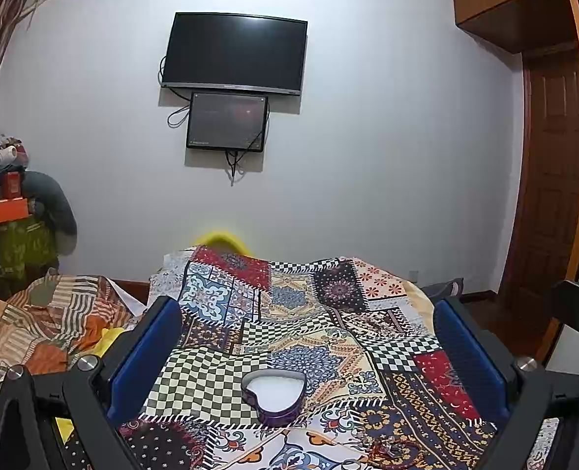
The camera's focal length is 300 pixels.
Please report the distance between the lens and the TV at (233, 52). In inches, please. 51.2 inches
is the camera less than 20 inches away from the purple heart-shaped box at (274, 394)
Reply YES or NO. YES
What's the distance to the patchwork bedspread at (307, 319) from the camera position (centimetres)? 67.0 centimetres
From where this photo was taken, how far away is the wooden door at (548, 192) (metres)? 1.459 metres
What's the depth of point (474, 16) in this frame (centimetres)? 126.9 centimetres
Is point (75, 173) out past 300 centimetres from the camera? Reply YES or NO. NO
